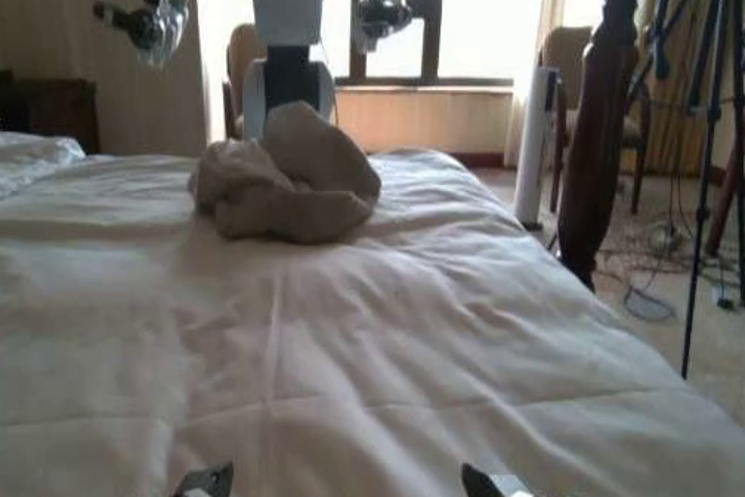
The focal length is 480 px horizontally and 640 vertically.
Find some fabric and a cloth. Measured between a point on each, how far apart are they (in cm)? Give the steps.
Fabric: at (59, 345), depth ≈ 51.4 cm
Cloth: at (263, 194), depth ≈ 79.3 cm
Offset in the image plane ≈ 25.6 cm
Depth offset = 79.3 - 51.4 = 27.9 cm
Total distance = √(offset in the image plane² + depth offset²) = √(25.6² + 27.9²) = 37.9 cm
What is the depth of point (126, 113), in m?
2.93
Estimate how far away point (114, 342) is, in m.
0.52
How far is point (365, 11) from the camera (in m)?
1.25
